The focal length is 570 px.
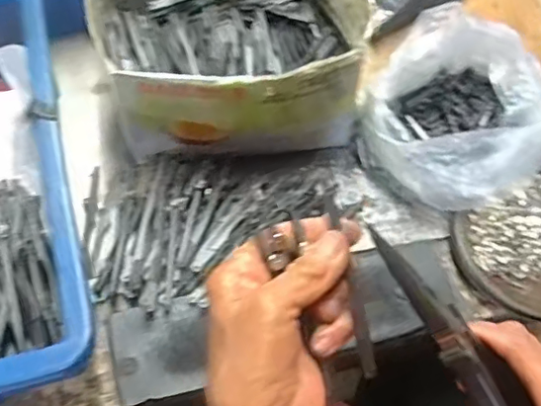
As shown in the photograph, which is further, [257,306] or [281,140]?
[281,140]

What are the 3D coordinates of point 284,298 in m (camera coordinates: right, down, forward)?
(0.006, 0.041, 0.246)

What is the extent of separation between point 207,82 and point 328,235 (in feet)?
0.418

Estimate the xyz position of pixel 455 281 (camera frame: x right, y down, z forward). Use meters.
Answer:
(0.123, 0.052, 0.388)

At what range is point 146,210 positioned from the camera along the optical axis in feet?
1.266

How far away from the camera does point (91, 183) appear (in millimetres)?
409

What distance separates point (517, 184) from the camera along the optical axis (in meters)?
0.400

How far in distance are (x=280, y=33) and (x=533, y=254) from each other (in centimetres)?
23.4

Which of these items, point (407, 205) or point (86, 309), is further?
point (407, 205)

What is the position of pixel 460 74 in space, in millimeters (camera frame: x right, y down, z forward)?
(141, -96, 442)

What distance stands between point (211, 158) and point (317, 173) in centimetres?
7.9

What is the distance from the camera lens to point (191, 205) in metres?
0.388

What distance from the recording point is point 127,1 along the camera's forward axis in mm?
466

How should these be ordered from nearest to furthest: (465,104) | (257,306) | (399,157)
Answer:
(257,306) < (399,157) < (465,104)

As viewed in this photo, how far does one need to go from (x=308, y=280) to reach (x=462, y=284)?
6.76 inches

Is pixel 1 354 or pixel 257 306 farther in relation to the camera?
pixel 1 354

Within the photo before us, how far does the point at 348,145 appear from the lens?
43.5 cm

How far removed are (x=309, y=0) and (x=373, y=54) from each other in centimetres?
7.3

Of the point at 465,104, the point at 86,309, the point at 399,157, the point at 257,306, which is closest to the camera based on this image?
the point at 257,306

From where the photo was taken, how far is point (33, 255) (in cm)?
31.9

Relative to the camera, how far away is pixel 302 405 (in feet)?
0.815

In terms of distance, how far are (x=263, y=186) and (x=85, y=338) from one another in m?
0.175

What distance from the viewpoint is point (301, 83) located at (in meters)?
0.354
